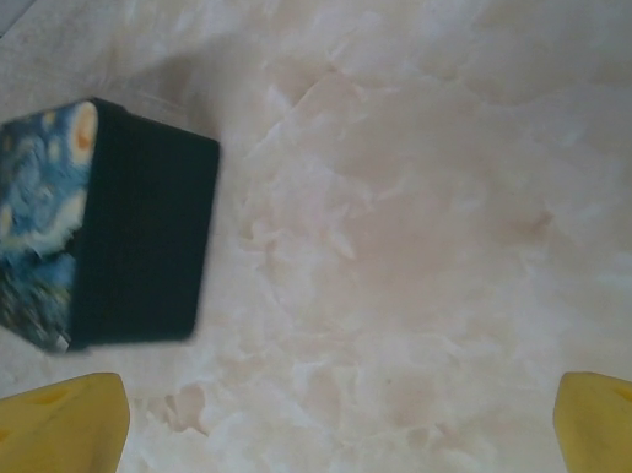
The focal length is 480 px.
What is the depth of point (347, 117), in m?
0.231
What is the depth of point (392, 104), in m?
0.216
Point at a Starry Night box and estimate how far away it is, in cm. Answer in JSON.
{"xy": [91, 234], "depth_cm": 23.4}
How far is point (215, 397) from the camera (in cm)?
26.3
